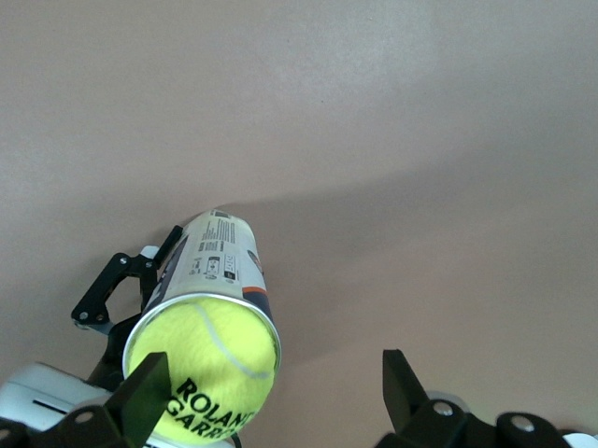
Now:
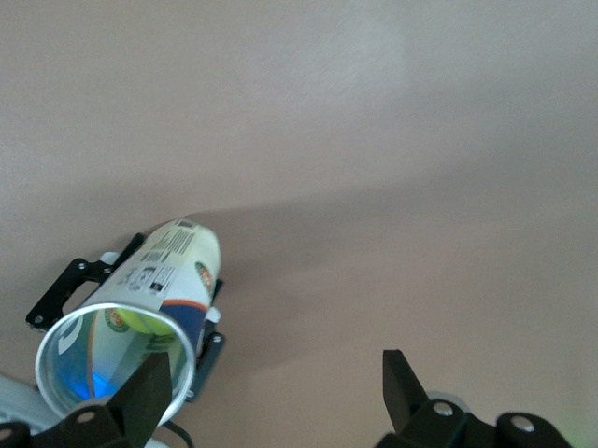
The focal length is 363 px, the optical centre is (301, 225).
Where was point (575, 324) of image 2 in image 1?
out of view
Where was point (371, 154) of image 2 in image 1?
[401, 133]
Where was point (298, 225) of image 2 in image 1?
[330, 210]
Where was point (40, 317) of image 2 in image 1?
[85, 314]
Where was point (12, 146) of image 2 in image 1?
[40, 143]
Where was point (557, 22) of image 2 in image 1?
out of view
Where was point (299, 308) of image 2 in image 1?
[334, 296]
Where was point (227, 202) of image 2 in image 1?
[258, 190]
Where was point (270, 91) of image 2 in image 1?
[297, 73]
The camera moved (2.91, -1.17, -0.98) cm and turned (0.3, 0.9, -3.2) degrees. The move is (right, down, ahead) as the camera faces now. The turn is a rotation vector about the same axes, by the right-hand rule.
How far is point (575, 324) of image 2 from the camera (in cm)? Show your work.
Match in image 1: out of view, so can't triangulate
Estimated depth ≈ 51.2 cm
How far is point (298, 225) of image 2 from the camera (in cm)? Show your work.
Match in image 1: (330, 210)
Lens distortion: small
Without the rotation = (330, 210) rotated by (-0.3, -0.9, 3.2) degrees = (325, 213)
Disparity in x = 325 - 298 = 27 px
Pixels from centre = 325 - 301 = 24 px
Depth = (focal length × move right - pixels from centre × move ahead) / disparity = (363 × 2.91 - 24 × (-0.98)) / 27 = (1056.33 - (-23.52)) / 27 = 1079.85 / 27 = 40.0 cm
